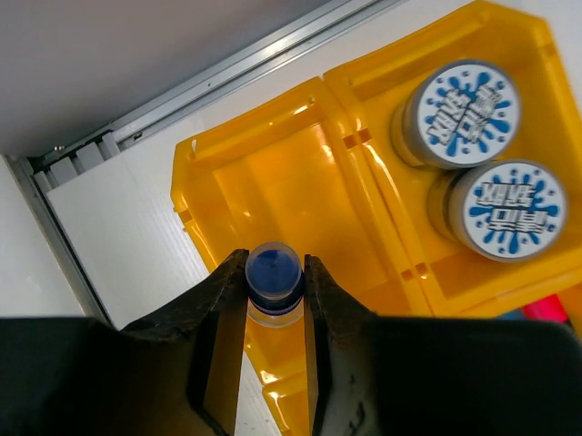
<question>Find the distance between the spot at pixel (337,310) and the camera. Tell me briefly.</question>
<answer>Relative to the camera, the spot at pixel (337,310) sits at a depth of 86 mm.</answer>
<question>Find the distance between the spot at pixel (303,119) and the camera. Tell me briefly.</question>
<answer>Relative to the camera, the spot at pixel (303,119) sits at a depth of 261 mm.</answer>
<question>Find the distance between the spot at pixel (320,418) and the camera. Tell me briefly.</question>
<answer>Relative to the camera, the spot at pixel (320,418) sits at a depth of 76 mm.</answer>
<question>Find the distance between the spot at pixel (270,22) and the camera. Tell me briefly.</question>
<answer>Relative to the camera, the spot at pixel (270,22) sits at a depth of 290 mm.</answer>
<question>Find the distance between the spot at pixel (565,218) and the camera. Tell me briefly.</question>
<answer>Relative to the camera, the spot at pixel (565,218) sits at a depth of 211 mm.</answer>
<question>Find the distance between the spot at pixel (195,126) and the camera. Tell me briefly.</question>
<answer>Relative to the camera, the spot at pixel (195,126) sits at a depth of 297 mm.</answer>
